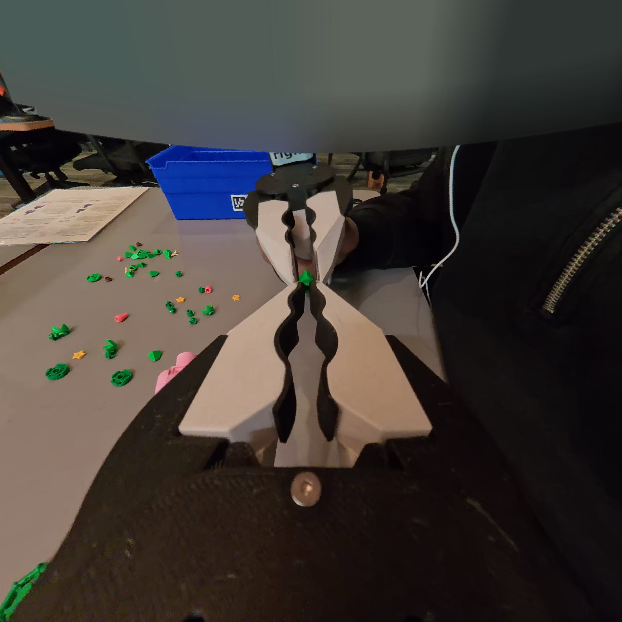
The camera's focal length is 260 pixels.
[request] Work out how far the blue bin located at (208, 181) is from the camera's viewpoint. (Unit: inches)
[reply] 17.6 inches.
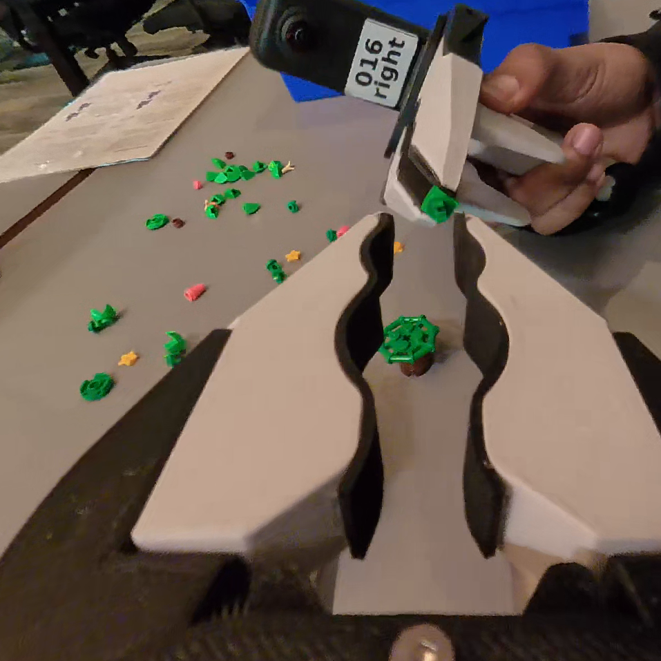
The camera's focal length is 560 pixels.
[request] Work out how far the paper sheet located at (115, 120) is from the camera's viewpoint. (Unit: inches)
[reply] 25.6 inches.
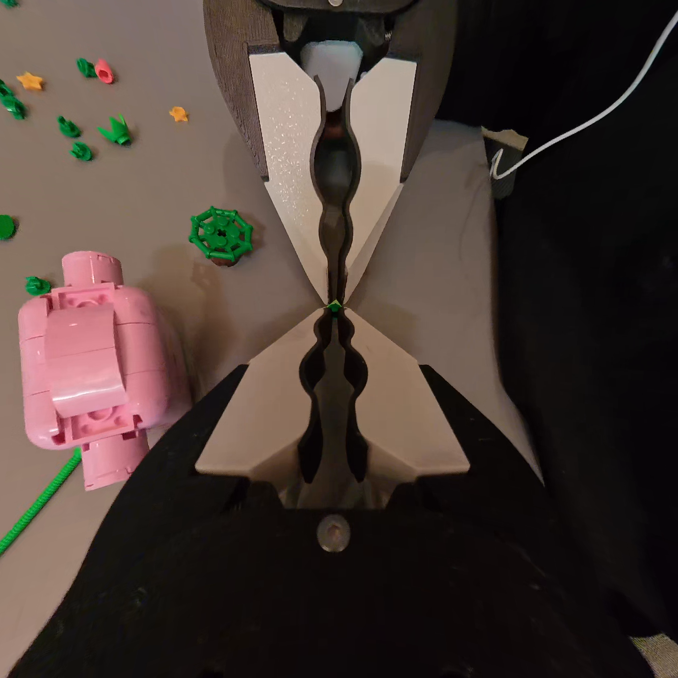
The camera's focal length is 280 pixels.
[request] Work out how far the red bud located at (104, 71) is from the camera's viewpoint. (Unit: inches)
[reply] 6.2 inches.
